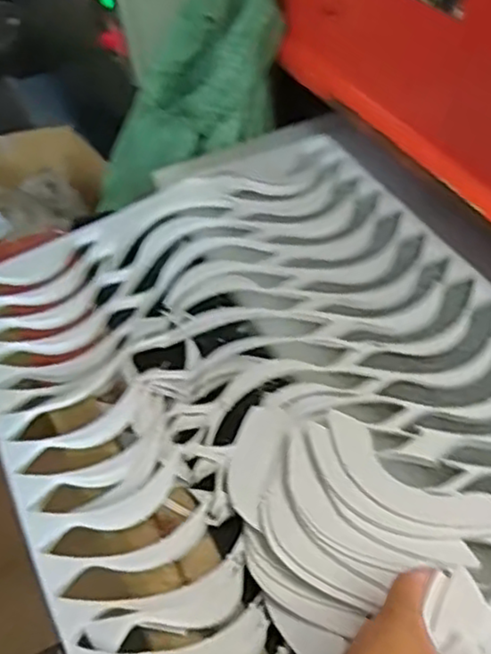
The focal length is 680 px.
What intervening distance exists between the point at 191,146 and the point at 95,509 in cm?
58.2

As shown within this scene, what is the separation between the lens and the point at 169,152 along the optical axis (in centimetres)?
98.9

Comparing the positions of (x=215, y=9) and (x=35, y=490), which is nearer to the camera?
(x=35, y=490)

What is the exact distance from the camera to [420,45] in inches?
26.90

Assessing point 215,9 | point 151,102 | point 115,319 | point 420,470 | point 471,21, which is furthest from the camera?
point 151,102

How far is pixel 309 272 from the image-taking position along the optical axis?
0.725 m

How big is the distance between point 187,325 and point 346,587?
30.2 cm

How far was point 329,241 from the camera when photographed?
29.87 inches

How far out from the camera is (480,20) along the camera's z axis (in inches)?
23.19

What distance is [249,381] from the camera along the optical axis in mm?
628

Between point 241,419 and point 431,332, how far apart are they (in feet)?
0.665

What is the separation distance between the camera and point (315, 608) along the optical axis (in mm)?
475

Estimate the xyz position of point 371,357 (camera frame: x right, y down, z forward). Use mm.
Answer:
(118, 29, 629)

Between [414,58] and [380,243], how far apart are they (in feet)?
0.615

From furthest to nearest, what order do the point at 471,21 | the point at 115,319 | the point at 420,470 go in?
the point at 115,319 > the point at 471,21 > the point at 420,470

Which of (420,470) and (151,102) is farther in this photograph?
(151,102)

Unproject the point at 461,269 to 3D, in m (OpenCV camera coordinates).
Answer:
(0.223, -0.059, 0.693)

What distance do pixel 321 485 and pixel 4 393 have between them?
33.8cm

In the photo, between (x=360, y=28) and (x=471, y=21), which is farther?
(x=360, y=28)

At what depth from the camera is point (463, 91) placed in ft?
2.092

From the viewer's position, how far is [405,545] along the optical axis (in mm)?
484

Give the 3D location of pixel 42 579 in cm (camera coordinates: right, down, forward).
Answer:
(-15.3, 19.1, 51.4)

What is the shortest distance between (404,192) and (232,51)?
0.289m
